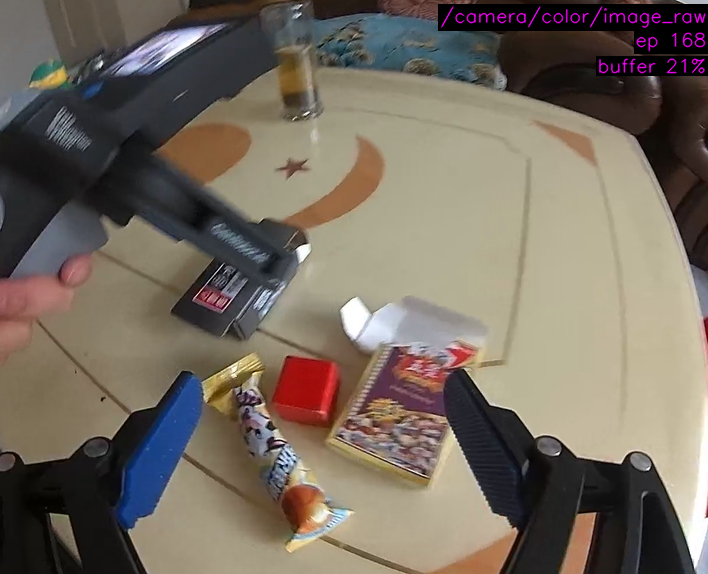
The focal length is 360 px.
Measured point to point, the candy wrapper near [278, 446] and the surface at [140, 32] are 272.4 cm apart.
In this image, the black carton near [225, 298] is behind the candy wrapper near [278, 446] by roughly 6.1 cm.
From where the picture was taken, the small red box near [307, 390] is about 18.0 cm away.
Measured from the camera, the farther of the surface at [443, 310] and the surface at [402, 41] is the surface at [402, 41].
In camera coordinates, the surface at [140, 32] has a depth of 163.9 cm.
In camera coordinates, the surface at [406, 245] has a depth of 28.5 cm.
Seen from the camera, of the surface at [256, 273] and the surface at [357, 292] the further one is the surface at [357, 292].
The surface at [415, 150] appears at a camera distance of 38.0 cm.
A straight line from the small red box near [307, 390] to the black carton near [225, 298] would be 8.7 cm long.
